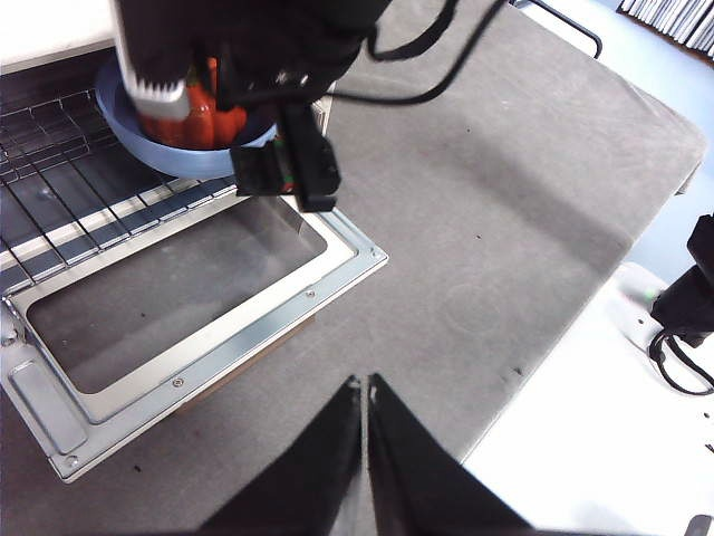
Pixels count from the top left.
does the open door located at (202,336) sit further than 30 in away from the lens Answer: No
does the bowl located at (169,156) sit further than 30 in away from the lens Answer: No
does the white ledge located at (602,414) sit further than 50 in away from the lens Answer: No
